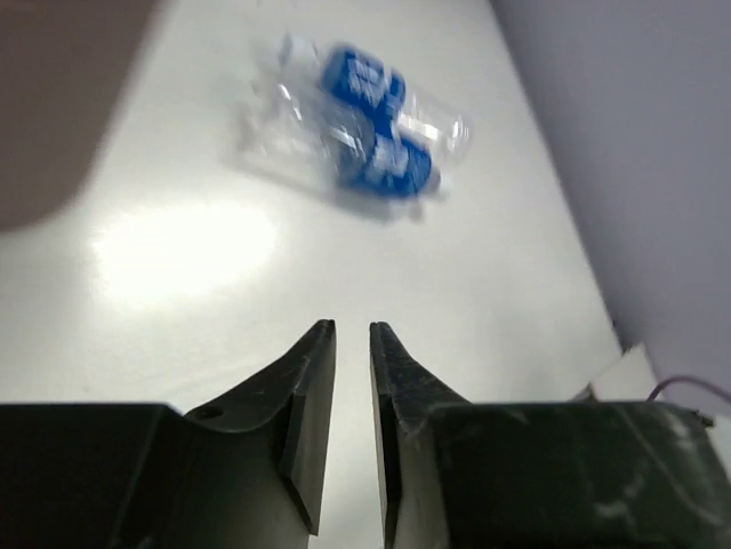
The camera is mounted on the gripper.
The point at <339, 216> and the point at <671, 76>: how much farther off is the second one?
=> 20.4 cm
The point at <99, 44> and the point at <29, 208>: how much farther off is the second one?
=> 9.7 cm
The point at <516, 323> and the point at <498, 23>: how much farther off is the second one?
=> 20.3 cm
Please report the distance between the lens and the point at <318, 31>.
=> 47.3 cm
